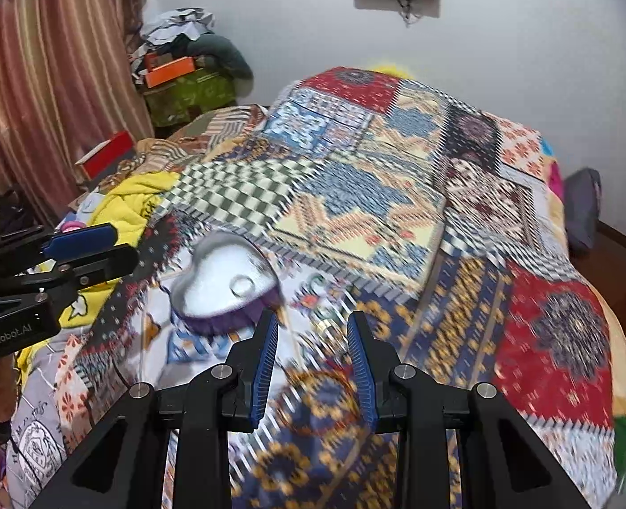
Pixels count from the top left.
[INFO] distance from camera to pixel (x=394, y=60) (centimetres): 107
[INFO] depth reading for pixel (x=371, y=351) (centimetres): 9
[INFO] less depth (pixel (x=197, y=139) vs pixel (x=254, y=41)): pixel (x=197, y=139)
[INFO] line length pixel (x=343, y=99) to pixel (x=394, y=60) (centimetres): 83
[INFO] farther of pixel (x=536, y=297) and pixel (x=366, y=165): pixel (x=366, y=165)
